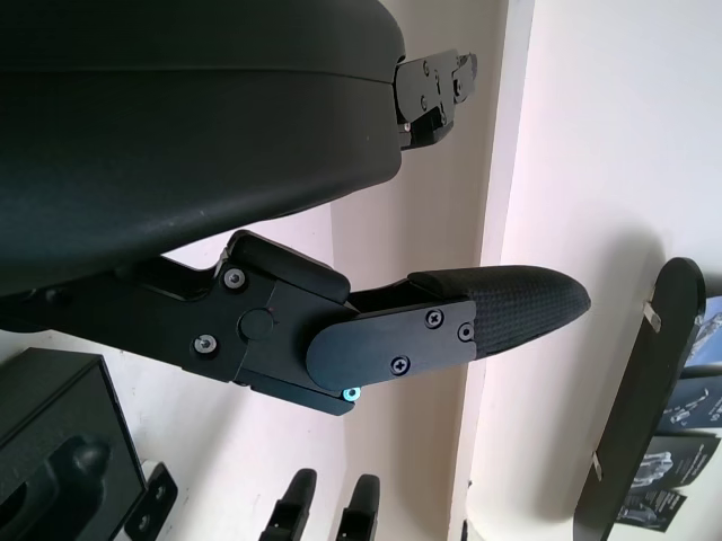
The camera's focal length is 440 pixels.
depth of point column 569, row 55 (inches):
24.0
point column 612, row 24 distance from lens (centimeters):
59.3
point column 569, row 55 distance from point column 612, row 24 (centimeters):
6.3
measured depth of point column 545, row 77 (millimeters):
624
